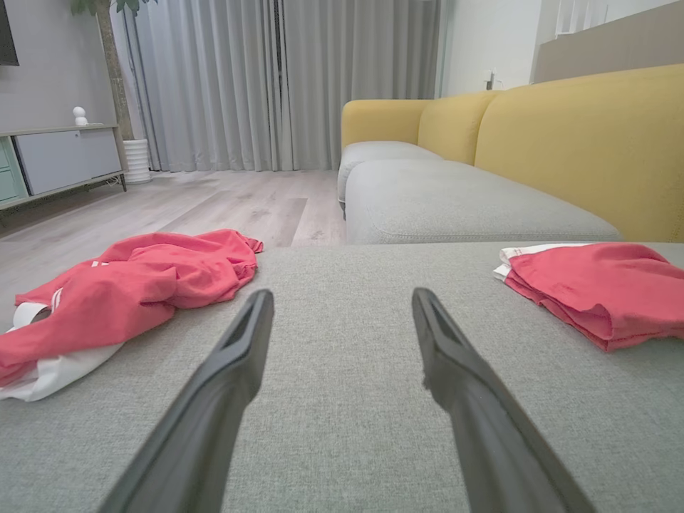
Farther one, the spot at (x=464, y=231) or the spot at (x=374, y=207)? Between the spot at (x=464, y=231) and the spot at (x=374, y=207), the more distant from the lens is the spot at (x=374, y=207).
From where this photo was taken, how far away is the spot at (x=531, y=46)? The spot at (x=531, y=46) has a depth from the camera of 1.76 metres.
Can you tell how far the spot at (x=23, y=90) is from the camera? In camera coordinates, the spot at (x=23, y=90) has a depth of 2.19 metres.
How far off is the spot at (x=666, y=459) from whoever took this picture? In camera coordinates, the spot at (x=666, y=459) has a depth of 0.19 metres.
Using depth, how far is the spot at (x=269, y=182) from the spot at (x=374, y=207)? The Euclidean distance from the spot at (x=269, y=182) to the spot at (x=374, y=207) measures 2.37 metres.
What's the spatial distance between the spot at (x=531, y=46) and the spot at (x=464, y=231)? The distance from the spot at (x=531, y=46) to the spot at (x=464, y=231) is 1.62 metres.
